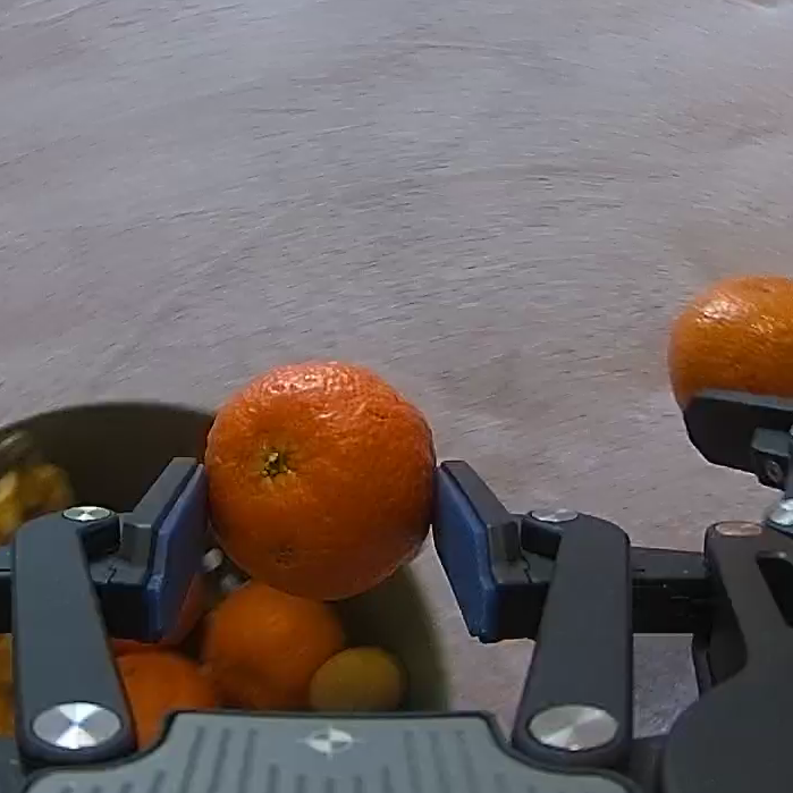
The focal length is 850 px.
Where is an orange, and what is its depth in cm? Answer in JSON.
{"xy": [320, 461], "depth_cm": 14.1}
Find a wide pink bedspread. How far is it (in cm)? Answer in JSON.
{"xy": [427, 31], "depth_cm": 50.3}
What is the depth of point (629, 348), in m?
0.341
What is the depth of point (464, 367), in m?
0.347
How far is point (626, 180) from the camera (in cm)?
40.0
